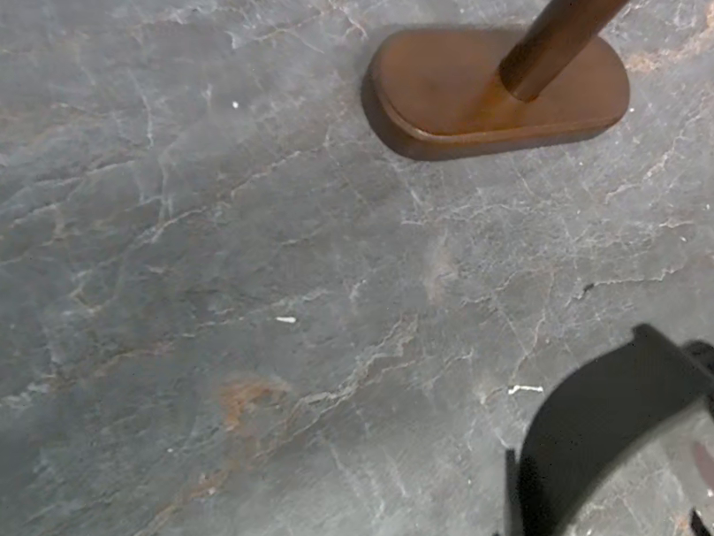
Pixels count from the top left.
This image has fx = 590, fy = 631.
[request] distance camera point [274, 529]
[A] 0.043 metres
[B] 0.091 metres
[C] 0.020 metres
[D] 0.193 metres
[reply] D
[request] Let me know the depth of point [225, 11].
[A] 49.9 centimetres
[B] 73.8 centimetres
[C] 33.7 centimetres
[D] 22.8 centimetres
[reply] D
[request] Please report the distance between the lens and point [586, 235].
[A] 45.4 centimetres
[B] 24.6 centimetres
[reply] B
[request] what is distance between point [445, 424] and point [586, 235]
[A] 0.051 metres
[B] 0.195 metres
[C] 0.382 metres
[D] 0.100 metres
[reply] D
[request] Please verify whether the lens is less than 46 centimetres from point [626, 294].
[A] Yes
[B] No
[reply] A
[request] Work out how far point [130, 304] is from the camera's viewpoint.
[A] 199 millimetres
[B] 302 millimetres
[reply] A
